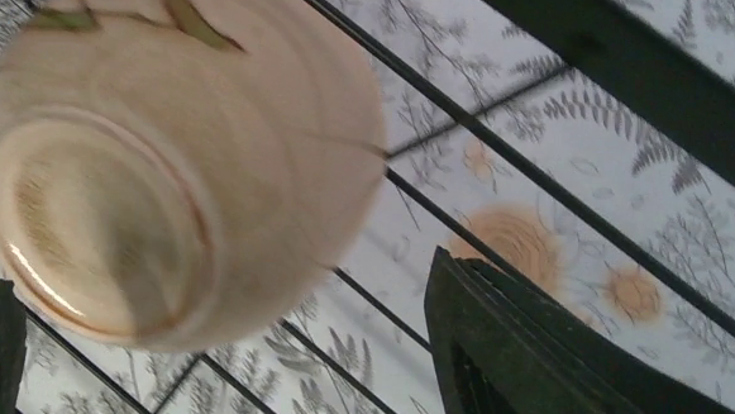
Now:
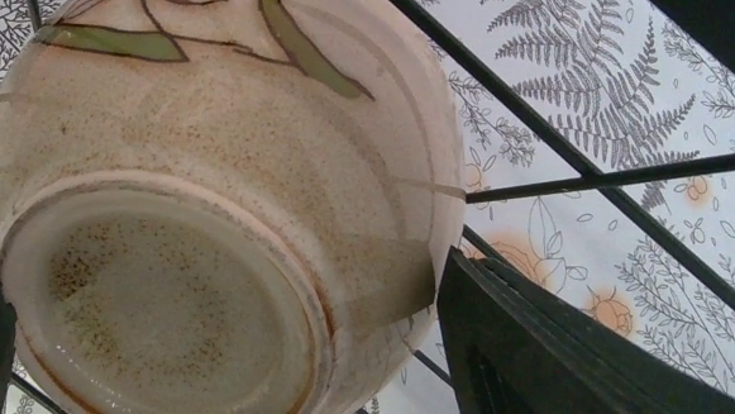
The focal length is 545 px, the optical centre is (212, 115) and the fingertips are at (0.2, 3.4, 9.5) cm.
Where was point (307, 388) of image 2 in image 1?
[190, 286]
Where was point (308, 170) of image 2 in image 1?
[179, 102]
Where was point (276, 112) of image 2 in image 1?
[160, 61]
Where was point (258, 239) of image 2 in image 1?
[137, 153]
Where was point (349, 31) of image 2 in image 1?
[239, 1]
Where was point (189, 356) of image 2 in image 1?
[116, 261]
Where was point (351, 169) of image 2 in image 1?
[213, 102]
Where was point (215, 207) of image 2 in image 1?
[108, 129]
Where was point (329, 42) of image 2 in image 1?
[213, 10]
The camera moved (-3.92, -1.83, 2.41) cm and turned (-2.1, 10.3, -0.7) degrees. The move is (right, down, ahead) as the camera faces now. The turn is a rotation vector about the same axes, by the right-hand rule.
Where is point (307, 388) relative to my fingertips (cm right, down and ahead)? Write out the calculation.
In image 1: (190, 286)
Lens distortion: small
With the camera's turn undone = (190, 286) rotated by (2.1, -10.3, 0.7) degrees = (89, 267)
Parallax in x = 89 − 307 = -218 px
Pixels from centre = 89 − 212 = -123 px
Depth = (focal length × move right − pixels from centre × move ahead) / parallax = (545 × (-3.92) − (-123) × 2.41) / (-218) = (-2136.4 − (-296.43)) / (-218) = -1839.97 / (-218) = 8.4 cm
Right of the camera = (x − centre x) × depth / focal length = (307 − 212) × 8.4 / 545 = 1.5 cm
Down from the camera = (y − centre y) × depth / focal length = (388 − 115) × 8.4 / 545 = 4.2 cm
From the fingertips = (right, down, depth) − fingertips = (1.5, 4.2, 8.4) − (0.2, 3.4, 9.5) = (1.3, 0.8, -1.1) cm
Would the fingertips close on that exact spot? yes
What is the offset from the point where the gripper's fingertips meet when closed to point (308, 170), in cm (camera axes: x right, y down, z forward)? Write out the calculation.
In image 1: (179, 102)
Lens distortion: small
With the camera's turn undone = (179, 102) rotated by (2.1, -10.3, 0.7) degrees = (79, 80)
Parallax in x = 79 − 308 = -229 px
Pixels from centre = 79 − 212 = -133 px
Depth = (focal length × move right − pixels from centre × move ahead) / parallax = (545 × (-3.92) − (-133) × 2.41) / (-229) = (-2136.4 − (-320.53)) / (-229) = -1815.87 / (-229) = 7.9 cm
Right of the camera = (x − centre x) × depth / focal length = (308 − 212) × 7.9 / 545 = 1.4 cm
Down from the camera = (y − centre y) × depth / focal length = (170 − 115) × 7.9 / 545 = 0.8 cm
From the fingertips = (right, down, depth) − fingertips = (1.4, 0.8, 7.9) − (0.2, 3.4, 9.5) = (1.2, -2.6, -1.6) cm
Would the fingertips close on that exact spot? no
